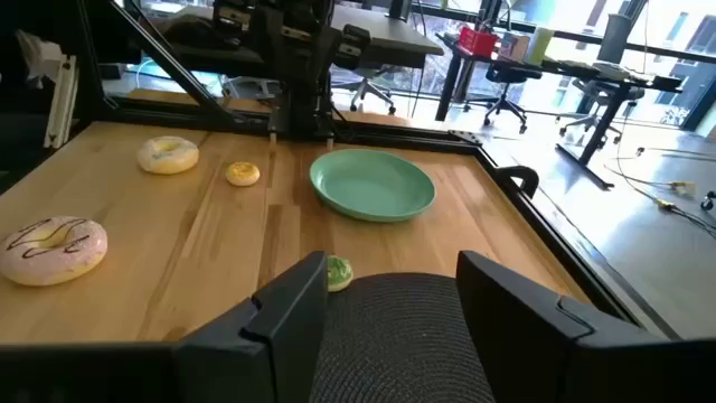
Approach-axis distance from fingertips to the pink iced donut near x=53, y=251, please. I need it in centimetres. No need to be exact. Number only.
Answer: 21
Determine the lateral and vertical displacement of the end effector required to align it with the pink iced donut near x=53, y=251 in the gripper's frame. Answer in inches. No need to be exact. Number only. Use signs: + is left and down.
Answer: (+12, +4)
